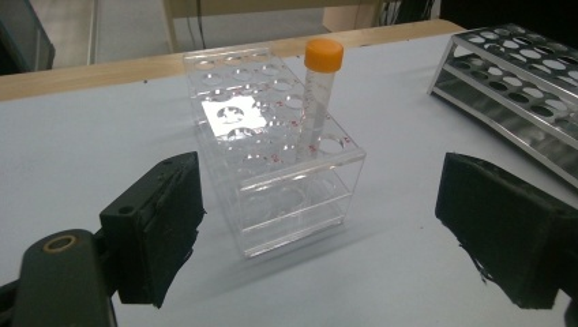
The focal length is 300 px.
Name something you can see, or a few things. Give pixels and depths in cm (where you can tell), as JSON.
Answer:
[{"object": "clear plastic rack", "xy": [273, 156]}, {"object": "single orange-capped tube", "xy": [316, 96], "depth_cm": 17.3}]

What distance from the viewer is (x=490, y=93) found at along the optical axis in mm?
297

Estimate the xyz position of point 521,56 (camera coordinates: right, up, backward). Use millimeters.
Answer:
(226, 104, -285)

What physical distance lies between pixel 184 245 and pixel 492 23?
56.49 inches

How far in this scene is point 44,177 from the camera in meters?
0.24

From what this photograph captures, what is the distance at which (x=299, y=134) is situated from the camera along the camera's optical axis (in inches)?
7.29

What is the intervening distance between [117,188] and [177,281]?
0.322 feet

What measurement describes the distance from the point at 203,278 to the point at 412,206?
16.8 cm

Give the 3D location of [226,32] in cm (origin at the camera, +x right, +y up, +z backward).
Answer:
(-43.2, 92.0, -205.9)

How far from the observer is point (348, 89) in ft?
1.18

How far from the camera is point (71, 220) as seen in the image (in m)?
0.21

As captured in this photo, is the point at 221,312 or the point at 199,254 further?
the point at 199,254

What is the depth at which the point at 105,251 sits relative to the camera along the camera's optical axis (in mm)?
65

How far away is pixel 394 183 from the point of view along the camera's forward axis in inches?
10.15

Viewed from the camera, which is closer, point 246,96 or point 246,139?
point 246,139

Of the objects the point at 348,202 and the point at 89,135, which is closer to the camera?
the point at 348,202

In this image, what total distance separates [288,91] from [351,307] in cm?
15.2

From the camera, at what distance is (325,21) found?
2.20 m
